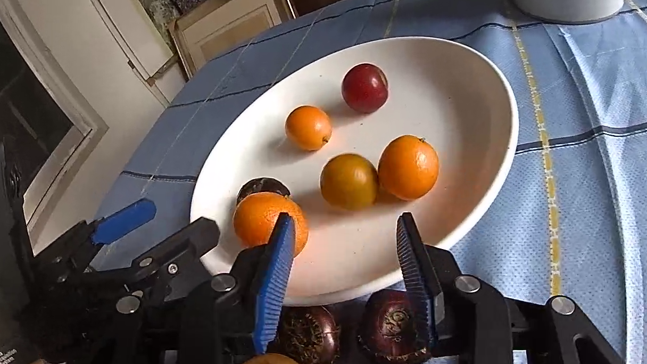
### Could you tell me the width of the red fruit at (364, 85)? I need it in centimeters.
3.8 centimeters.

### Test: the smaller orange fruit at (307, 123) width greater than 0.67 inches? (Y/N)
Y.

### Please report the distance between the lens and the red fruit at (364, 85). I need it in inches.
10.4 inches.

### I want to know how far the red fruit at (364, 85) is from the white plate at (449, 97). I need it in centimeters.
7.0 centimeters.

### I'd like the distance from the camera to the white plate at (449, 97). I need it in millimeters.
250 millimeters.

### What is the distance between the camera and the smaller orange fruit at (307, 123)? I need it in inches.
10.3 inches.

